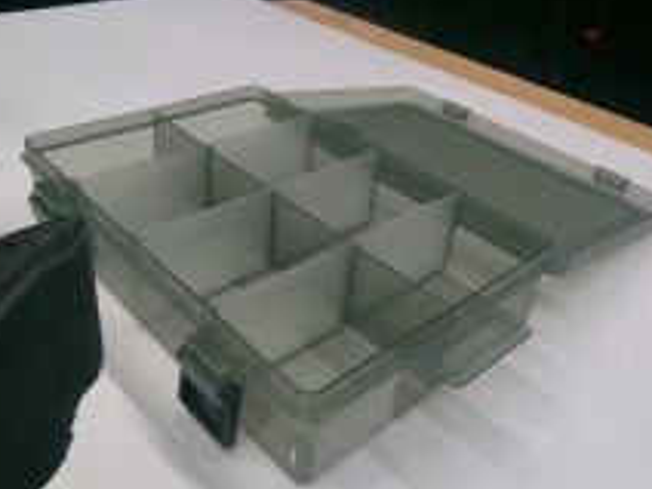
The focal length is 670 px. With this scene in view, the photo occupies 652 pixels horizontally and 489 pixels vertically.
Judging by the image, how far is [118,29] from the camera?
22.38 inches

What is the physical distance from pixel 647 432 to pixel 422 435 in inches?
3.26

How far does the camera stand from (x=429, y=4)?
1808 mm

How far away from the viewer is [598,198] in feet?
1.196

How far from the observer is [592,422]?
0.242 meters

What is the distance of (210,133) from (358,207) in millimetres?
97

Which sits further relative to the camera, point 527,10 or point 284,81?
point 527,10

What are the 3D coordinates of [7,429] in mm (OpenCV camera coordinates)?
(-33, 19, 72)

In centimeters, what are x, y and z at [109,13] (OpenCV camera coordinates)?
(-19.7, -21.1, 60.4)

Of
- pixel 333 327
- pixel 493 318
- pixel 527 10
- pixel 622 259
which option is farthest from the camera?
pixel 527 10

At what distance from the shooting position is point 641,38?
185.8cm

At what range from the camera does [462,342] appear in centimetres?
22.0

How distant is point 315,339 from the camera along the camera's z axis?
260 millimetres

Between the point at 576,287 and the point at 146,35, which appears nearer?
the point at 576,287

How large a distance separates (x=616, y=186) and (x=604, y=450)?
7.58 inches

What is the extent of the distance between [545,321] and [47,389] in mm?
245

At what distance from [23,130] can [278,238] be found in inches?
8.10

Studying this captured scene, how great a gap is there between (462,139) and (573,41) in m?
1.863

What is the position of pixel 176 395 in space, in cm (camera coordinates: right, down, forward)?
(-5.1, 5.2, 23.9)

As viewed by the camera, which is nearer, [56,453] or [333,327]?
[56,453]

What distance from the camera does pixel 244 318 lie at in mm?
226

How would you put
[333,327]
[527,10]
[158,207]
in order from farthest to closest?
[527,10]
[158,207]
[333,327]

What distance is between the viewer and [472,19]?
1.772m
